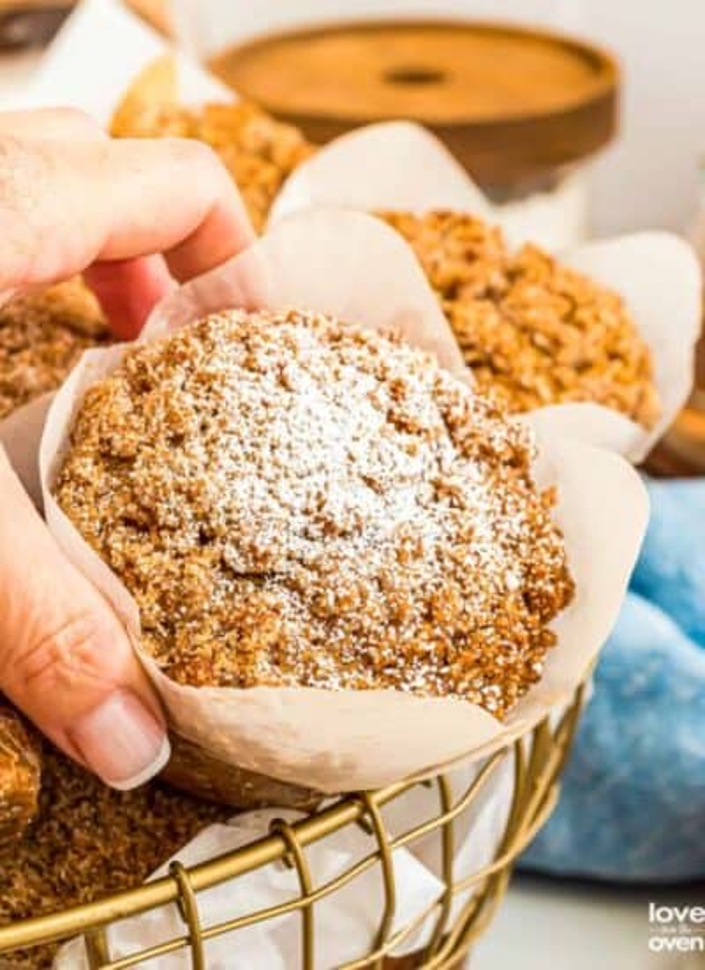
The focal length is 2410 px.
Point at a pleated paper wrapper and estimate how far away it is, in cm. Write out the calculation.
Pixel: (608, 263)
Edges: (330, 143), (693, 358)
Size in the image = sqrt((693 - 330)^2 + (358 - 143)^2) = 422 px
Physical size: about 7.5 cm
Depth = focal length * physical size / size in the image = 2410 * 7.5 / 422 = 42.8 cm
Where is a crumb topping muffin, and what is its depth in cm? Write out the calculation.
Pixel: (316, 512)
Edges: (76, 420), (563, 607)
Size in the image = sqrt((563 - 76)^2 + (607 - 420)^2) = 522 px
Physical size: about 7.3 cm
Depth = focal length * physical size / size in the image = 2410 * 7.3 / 522 = 33.7 cm
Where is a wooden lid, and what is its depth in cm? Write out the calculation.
Pixel: (441, 89)
Edges: (212, 64), (614, 110)
Size in the image = sqrt((614 - 212)^2 + (110 - 64)^2) = 405 px
Physical size: about 11.4 cm
Depth = focal length * physical size / size in the image = 2410 * 11.4 / 405 = 67.8 cm
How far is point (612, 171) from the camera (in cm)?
90.4
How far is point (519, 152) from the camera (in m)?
0.610
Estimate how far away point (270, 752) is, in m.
0.331
